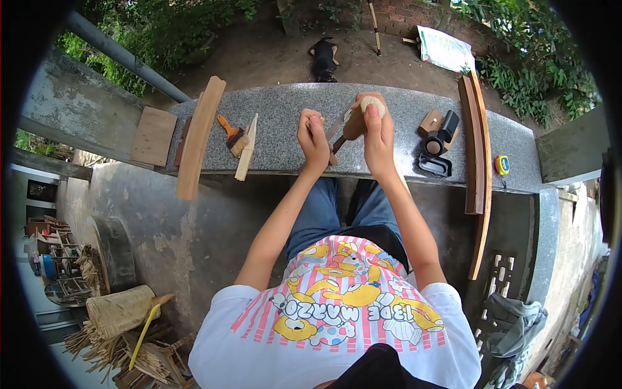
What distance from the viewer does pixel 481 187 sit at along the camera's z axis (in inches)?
16.18

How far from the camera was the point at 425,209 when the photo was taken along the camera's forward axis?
1.06m

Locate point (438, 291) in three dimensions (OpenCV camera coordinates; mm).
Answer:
(209, 158, 258)

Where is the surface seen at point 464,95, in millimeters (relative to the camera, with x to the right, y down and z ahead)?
(508, -345, 456)

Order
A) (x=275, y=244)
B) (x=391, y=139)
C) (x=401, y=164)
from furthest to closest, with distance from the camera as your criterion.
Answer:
(x=401, y=164) → (x=275, y=244) → (x=391, y=139)

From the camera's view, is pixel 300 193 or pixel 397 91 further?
pixel 397 91

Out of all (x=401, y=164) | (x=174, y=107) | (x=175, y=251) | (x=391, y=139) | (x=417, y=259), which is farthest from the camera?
(x=175, y=251)

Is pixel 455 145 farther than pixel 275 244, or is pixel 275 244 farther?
pixel 455 145

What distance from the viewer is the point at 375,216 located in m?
0.58

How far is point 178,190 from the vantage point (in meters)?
0.53

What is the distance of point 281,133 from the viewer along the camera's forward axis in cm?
55.3

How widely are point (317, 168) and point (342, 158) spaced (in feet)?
0.54

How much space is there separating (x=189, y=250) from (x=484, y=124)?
1749 mm

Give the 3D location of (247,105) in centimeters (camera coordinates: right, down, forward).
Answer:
(-22.0, -30.4, 58.1)

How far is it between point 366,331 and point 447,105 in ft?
2.22

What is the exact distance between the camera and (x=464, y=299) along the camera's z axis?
0.93 metres

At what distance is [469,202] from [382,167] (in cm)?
38.9

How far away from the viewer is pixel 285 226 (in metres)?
0.41

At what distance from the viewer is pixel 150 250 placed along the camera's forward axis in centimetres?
122.5

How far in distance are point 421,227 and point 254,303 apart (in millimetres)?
309

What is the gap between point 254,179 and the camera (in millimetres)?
1371

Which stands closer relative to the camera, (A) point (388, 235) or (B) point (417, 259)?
(B) point (417, 259)

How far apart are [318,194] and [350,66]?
5.329 ft
